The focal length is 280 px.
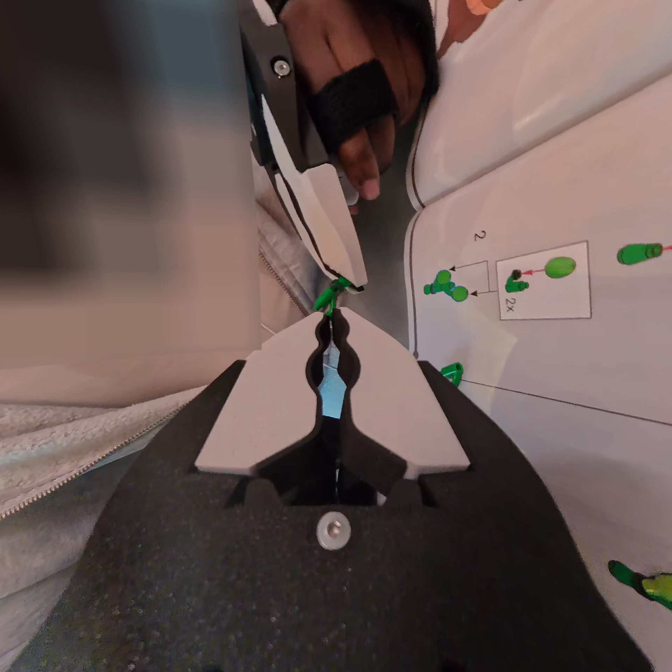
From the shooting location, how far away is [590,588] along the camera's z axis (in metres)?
0.046

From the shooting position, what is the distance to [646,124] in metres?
0.083

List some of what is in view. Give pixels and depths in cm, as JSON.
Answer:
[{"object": "green assembly", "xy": [324, 300], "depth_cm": 14.2}, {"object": "booklet", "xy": [545, 363], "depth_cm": 10.6}]

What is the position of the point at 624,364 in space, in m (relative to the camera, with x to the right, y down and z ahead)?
(0.088, 0.009, 0.086)

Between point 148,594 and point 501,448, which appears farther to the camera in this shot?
point 501,448

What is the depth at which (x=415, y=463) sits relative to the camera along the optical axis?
0.064m

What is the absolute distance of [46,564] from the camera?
0.199 meters

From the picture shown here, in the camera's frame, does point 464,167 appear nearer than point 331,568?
No

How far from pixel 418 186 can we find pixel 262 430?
6.46 inches

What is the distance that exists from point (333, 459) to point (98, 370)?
20.6 centimetres

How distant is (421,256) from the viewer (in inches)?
6.58

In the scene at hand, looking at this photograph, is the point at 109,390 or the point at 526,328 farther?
the point at 109,390

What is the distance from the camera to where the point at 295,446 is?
67 mm

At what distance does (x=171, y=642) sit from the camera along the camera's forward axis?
3.8cm

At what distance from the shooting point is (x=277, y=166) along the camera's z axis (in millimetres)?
171

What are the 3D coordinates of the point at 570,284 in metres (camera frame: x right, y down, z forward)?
(0.083, -0.018, 0.099)

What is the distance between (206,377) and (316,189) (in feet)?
0.650
